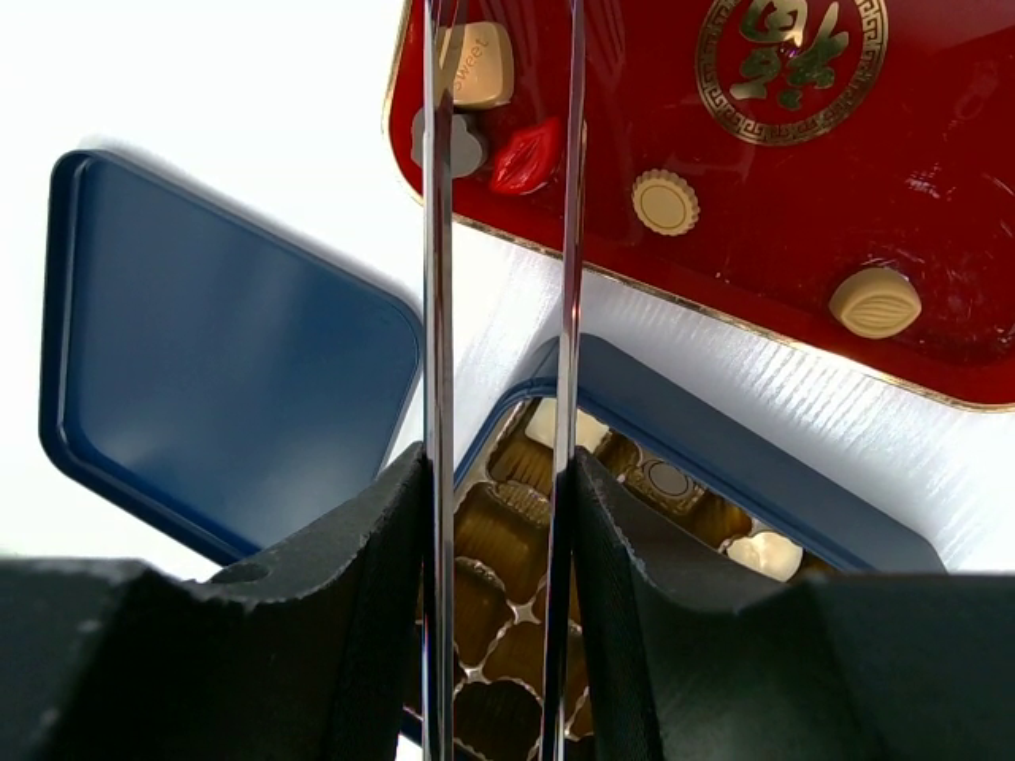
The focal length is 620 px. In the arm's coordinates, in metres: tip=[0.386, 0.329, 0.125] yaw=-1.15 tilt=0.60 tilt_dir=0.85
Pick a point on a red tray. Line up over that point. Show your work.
Red tray: at (890, 170)
Spot straight below the gripper: (543, 388)
Gap right in the picture ≈ 0.098 m
Gap up in the picture ≈ 0.066 m
Picture right, in the arm's axes = (cos(yaw), sin(yaw)) = (cos(-1.15), sin(-1.15)) = (0.408, -0.913)
Picture up, in the arm's axes = (-sin(yaw), cos(yaw)) = (0.913, 0.408)
Move = gap right · picture right + gap up · picture up = 0.098 · (0.408, -0.913) + 0.066 · (0.913, 0.408) = (0.100, -0.063) m
New position = tip + move = (0.386, 0.329) + (0.100, -0.063) = (0.486, 0.266) m
Distance to move = √(0.100² + (-0.063)²) = 0.118 m
Already lined up (within 0.02 m)? 0.118 ≥ 0.02, so no
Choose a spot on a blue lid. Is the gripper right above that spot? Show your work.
Blue lid: at (230, 376)
Spot straight below the gripper: (543, 388)
Gap right in the picture ≈ -0.168 m
Gap up in the picture ≈ -0.032 m
Picture right, in the arm's axes = (cos(yaw), sin(yaw)) = (cos(-1.15), sin(-1.15)) = (0.408, -0.913)
Picture up, in the arm's axes = (-sin(yaw), cos(yaw)) = (0.913, 0.408)
Move = gap right · picture right + gap up · picture up = -0.168 · (0.408, -0.913) + (-0.032) · (0.913, 0.408) = (-0.098, 0.140) m
New position = tip + move = (0.386, 0.329) + (-0.098, 0.140) = (0.288, 0.469) m
Distance to move = √((-0.098)² + 0.140²) = 0.171 m
Lined up (within 0.02 m)? 0.171 ≥ 0.02, so no
